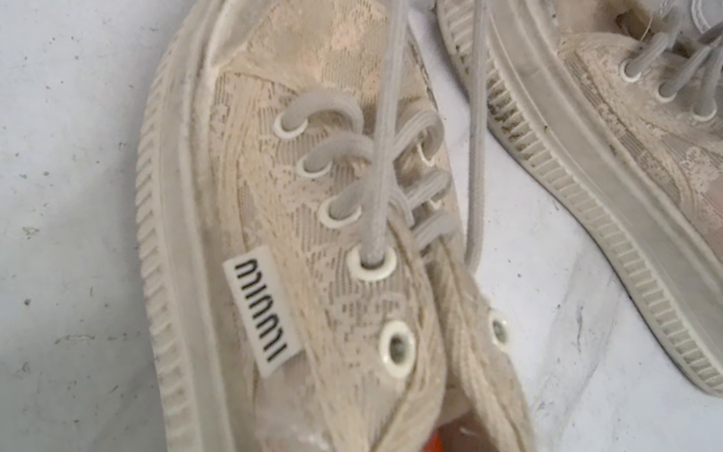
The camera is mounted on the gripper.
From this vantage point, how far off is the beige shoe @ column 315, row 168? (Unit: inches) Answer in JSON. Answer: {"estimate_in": 4.3}
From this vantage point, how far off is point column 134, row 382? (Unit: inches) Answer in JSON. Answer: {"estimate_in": 5.8}
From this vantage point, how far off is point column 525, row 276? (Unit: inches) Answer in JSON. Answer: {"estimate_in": 9.3}
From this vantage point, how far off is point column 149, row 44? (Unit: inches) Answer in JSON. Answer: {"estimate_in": 6.9}
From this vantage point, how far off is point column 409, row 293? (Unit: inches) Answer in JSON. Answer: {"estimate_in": 3.5}
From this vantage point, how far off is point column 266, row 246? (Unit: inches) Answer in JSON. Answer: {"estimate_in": 4.1}
